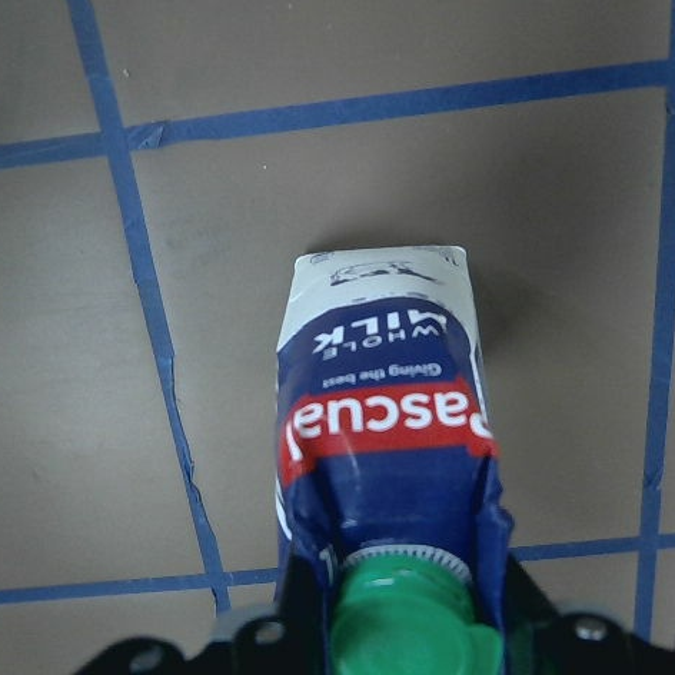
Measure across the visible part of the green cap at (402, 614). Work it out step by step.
True size ≈ 2.7 cm
Opposite edges: (333, 614), (474, 614)
Apparent size = 474 - 333 = 141 px
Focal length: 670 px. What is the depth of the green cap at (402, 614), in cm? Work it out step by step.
Distance = focal length · true size / apparent size = 670 · 2.7 / 141 = 12.8 cm
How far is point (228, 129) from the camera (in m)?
0.28
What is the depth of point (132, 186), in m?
0.29
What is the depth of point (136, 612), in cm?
38.3
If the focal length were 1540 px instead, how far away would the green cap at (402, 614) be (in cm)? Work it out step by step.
Distance = focal length · true size / apparent size = 1540 · 2.7 / 141 = 29.5 cm
